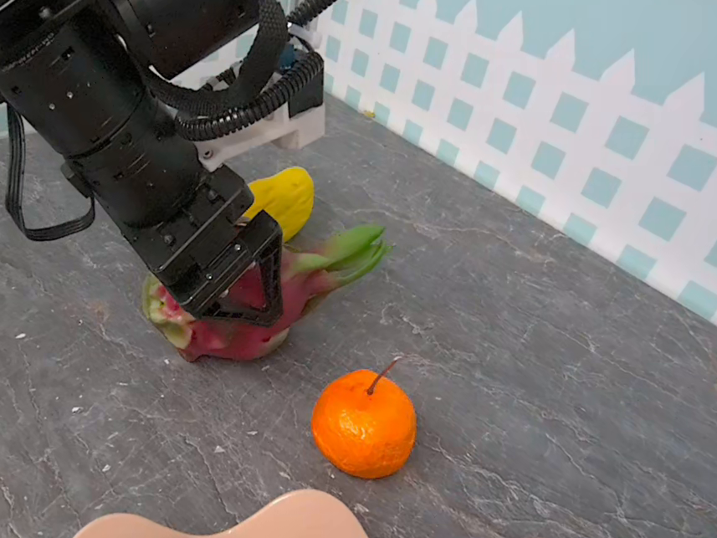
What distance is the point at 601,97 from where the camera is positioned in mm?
610

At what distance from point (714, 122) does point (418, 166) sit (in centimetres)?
26.5

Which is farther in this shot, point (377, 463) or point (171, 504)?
point (377, 463)

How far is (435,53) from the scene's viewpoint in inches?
28.64

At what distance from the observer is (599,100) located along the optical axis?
61.4cm

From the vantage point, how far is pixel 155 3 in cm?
21.4

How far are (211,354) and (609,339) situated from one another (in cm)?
32.2

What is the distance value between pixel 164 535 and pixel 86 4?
215 millimetres

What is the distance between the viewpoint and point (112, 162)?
252 millimetres

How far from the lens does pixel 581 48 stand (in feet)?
2.00

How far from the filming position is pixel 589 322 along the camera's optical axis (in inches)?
20.33

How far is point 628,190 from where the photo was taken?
0.62 m

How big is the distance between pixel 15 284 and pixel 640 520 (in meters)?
0.45

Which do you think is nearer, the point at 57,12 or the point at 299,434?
the point at 57,12

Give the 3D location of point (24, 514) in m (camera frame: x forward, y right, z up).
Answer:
(0.274, -0.181, -0.126)

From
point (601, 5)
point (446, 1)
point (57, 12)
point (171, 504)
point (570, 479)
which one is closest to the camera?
point (57, 12)

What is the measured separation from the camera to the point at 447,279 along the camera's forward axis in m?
0.52

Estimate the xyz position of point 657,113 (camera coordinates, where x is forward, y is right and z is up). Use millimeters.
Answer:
(582, 261, 133)

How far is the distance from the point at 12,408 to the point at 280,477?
0.17 m

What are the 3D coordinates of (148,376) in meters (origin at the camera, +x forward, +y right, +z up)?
(0.365, -0.146, -0.070)

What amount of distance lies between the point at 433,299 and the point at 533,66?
295 millimetres

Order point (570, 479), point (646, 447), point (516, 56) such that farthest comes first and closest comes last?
point (516, 56) > point (646, 447) > point (570, 479)
